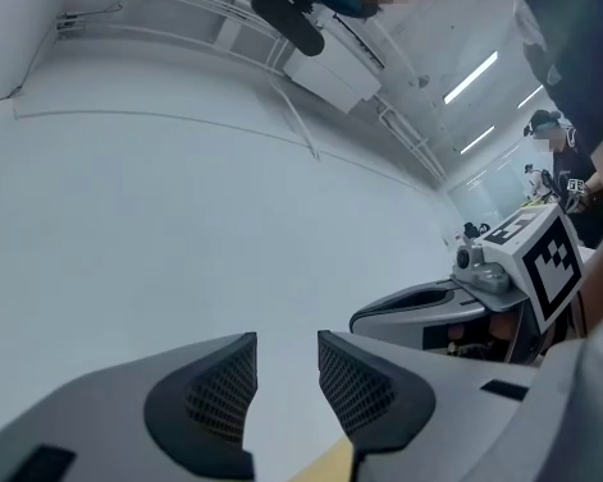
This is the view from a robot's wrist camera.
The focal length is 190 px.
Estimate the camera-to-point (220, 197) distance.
Around 66.7 centimeters
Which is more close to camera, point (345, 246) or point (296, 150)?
Point (345, 246)
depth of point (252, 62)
Around 130.7 centimeters
